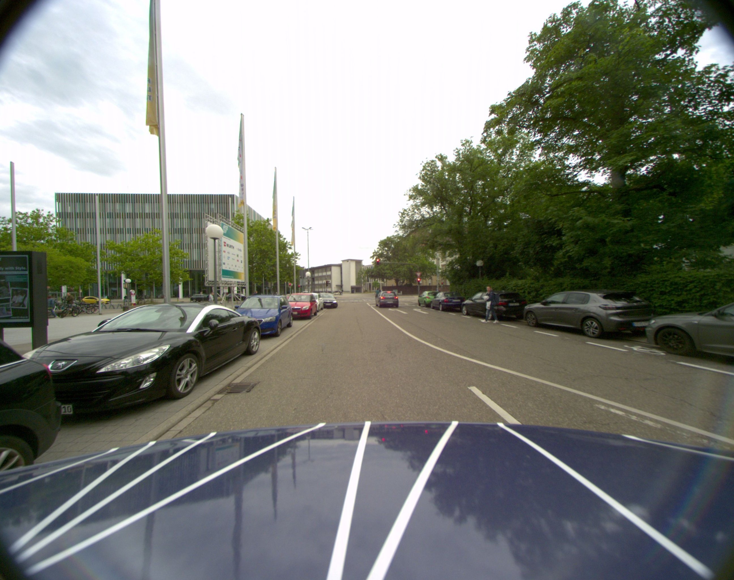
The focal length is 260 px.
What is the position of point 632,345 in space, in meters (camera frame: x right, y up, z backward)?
(7.44, -1.47, -7.27)

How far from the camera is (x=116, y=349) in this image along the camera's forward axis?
11.8 ft

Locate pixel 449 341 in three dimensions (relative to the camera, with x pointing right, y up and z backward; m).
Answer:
(2.48, -1.49, -7.90)

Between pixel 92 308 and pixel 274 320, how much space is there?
25.0 m

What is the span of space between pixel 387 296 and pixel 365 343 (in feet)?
47.5

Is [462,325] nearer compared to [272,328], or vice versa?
[272,328]

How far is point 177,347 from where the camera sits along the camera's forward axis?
3.96 metres

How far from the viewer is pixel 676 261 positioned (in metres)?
8.93

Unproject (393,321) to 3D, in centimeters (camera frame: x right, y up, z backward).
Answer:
(129, -149, -1338)

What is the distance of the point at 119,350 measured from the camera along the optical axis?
3612mm

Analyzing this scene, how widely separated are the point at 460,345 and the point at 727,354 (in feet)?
16.0

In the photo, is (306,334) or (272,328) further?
(306,334)

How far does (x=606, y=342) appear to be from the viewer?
7.63 meters

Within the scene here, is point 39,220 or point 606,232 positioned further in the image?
point 39,220

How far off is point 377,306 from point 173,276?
2888cm

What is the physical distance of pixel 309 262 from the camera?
52.9 m

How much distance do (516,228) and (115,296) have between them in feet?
321

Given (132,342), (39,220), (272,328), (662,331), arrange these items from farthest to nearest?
(39,220) > (272,328) > (662,331) > (132,342)

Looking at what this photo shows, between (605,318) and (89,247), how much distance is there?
54234mm

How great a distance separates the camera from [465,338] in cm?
839

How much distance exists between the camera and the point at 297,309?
551 inches

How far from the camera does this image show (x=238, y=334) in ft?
18.6

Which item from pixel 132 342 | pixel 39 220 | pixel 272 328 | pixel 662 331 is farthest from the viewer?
pixel 39 220
